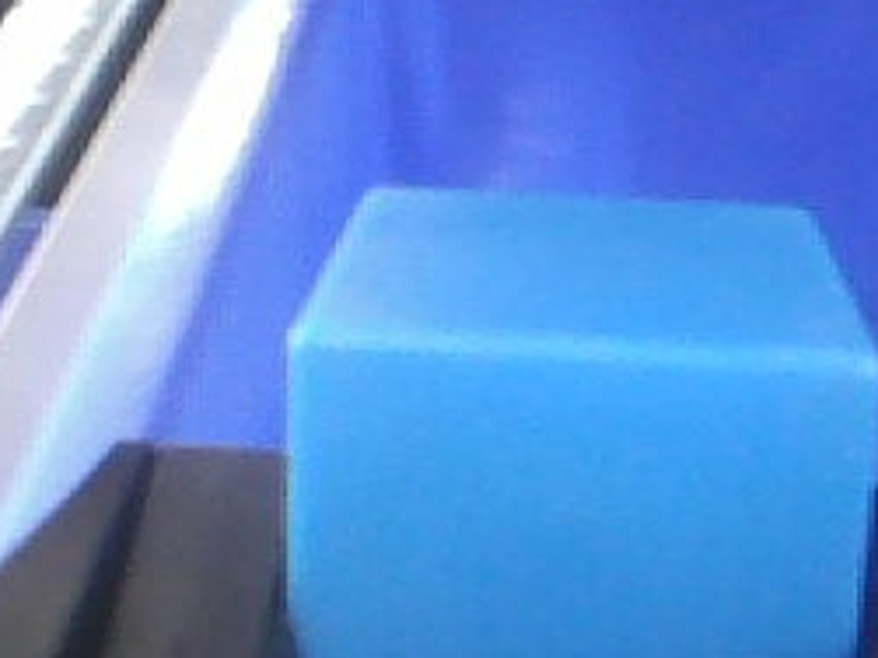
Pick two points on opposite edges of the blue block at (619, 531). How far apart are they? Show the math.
Actual span ≈ 3.3 cm
Edge pixels: (290, 517), (863, 543)
Span in the image = √((863 - 290)² + (543 - 517)²) = 574 px
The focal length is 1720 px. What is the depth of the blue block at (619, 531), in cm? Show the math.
Depth = focal length · actual span / span in the image = 1720 · 3.3 / 574 = 9.9 cm
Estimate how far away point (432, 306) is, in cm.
10.1
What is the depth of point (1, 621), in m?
0.091
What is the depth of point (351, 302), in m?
0.101
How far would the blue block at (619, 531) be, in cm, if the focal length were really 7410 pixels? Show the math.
Depth = focal length · actual span / span in the image = 7410 · 3.3 / 574 = 42.6 cm
